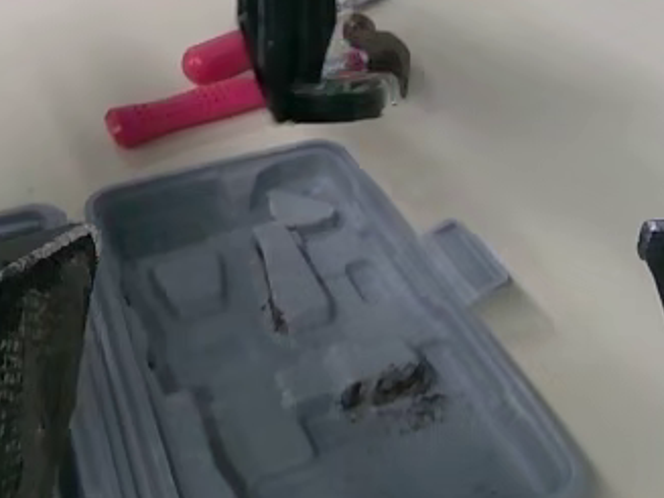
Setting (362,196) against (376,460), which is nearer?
(376,460)

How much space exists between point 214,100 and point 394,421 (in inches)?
8.06

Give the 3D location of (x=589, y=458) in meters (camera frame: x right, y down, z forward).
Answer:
(0.083, 0.068, 0.266)

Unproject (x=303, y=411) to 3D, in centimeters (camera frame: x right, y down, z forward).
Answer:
(-1.0, 5.6, 27.7)

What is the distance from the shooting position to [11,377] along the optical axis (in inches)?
2.82

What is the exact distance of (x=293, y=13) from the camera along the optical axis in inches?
10.99

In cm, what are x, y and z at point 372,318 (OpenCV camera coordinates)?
(1.5, 2.6, 30.9)

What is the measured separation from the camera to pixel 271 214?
1.126 feet

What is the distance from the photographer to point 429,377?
0.943 ft

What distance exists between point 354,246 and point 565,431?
4.43 inches

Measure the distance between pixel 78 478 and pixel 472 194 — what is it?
22.2 cm

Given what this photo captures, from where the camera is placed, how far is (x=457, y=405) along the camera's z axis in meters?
0.281

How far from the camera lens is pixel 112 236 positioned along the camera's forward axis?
0.326 meters

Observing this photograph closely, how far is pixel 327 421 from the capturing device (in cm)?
27.4

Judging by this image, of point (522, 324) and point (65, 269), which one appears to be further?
point (522, 324)

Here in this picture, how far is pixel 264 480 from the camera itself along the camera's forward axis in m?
0.255

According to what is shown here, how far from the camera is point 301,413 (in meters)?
0.276

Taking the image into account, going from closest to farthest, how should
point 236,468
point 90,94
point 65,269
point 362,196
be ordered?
point 65,269 < point 236,468 < point 362,196 < point 90,94

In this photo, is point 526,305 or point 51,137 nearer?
point 526,305

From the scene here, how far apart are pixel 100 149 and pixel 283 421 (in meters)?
0.200

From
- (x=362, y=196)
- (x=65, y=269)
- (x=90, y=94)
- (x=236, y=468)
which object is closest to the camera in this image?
(x=65, y=269)

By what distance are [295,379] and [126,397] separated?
0.059 metres

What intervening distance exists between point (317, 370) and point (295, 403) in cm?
1.6
